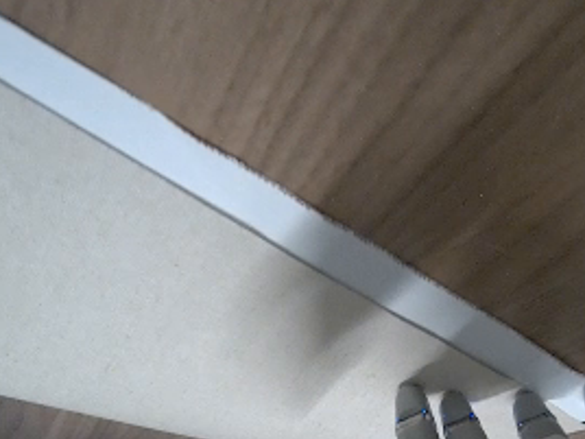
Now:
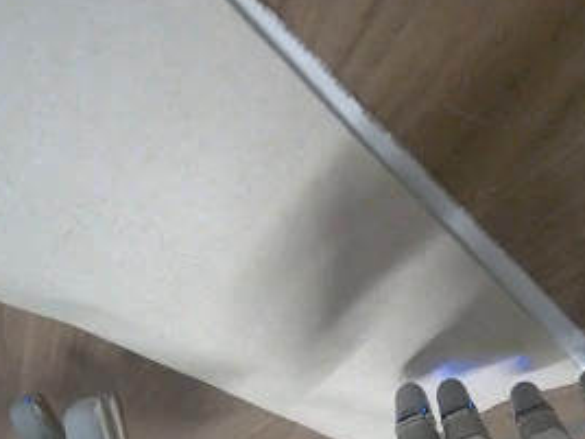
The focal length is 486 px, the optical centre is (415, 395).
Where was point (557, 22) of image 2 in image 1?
[570, 189]
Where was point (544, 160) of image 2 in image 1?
[556, 278]
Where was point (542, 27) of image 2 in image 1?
[558, 192]
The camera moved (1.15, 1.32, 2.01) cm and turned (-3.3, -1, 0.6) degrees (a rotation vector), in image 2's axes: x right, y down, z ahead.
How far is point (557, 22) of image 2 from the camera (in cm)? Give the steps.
In image 1: (570, 189)
Lens distortion: small, but non-square pixels can throw off triangulation
Depth ≈ 9.2 cm
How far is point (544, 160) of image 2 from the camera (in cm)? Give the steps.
In image 1: (556, 278)
Lens distortion: small, but non-square pixels can throw off triangulation
Depth ≈ 12.0 cm
